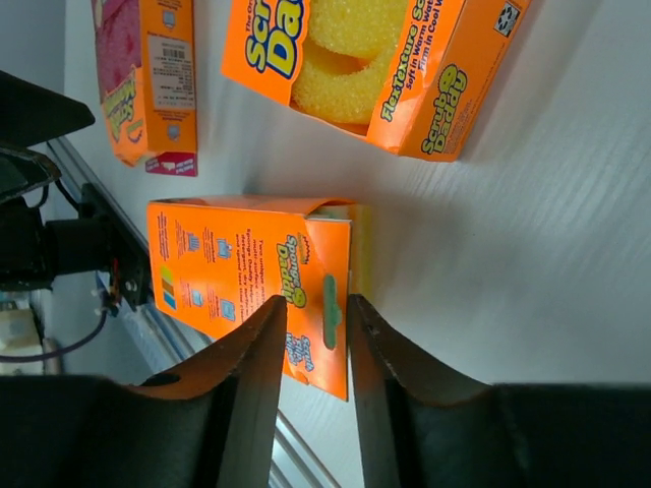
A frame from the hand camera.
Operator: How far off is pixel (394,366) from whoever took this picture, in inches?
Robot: 3.2 inches or so.
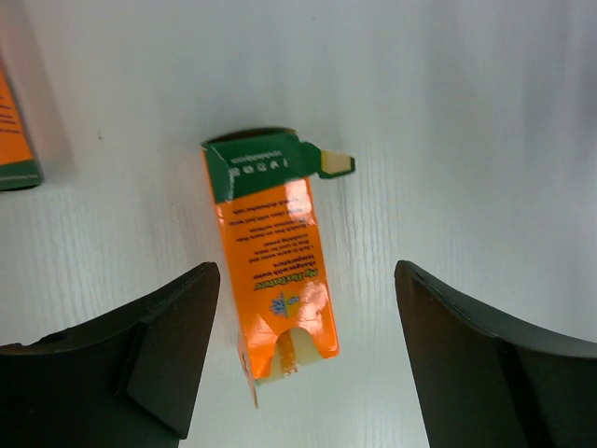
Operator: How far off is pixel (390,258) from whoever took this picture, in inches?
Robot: 10.2 inches or so.
